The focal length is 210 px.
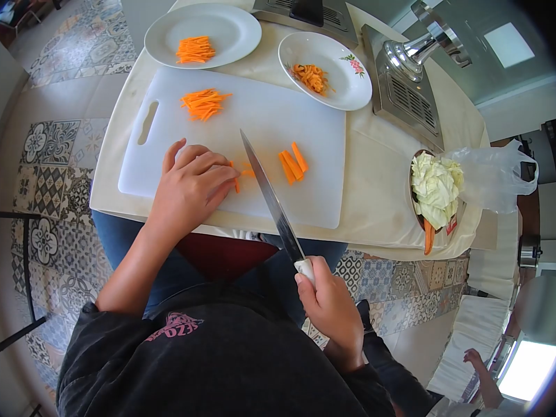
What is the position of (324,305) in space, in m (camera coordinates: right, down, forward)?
(0.058, 0.117, 0.237)

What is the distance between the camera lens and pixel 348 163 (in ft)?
1.22

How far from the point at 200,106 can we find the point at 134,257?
0.763 feet

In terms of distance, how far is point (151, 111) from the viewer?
265 mm

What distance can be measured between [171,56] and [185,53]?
1.04 inches

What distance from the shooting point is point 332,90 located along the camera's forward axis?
366 mm

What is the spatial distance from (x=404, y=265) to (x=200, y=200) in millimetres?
1590

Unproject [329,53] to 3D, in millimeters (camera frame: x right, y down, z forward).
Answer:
(123, -346, 376)

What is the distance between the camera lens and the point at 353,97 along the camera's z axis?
365 millimetres

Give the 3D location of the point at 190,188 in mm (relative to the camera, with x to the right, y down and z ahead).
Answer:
(-95, -23, 221)

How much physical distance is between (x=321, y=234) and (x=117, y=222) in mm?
357

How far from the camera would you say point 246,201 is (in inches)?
11.74

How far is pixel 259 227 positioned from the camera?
30.4cm

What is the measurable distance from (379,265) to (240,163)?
128.5 centimetres

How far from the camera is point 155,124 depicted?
264 millimetres

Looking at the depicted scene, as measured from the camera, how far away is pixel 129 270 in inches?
8.73

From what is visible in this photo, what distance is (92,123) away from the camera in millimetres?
803
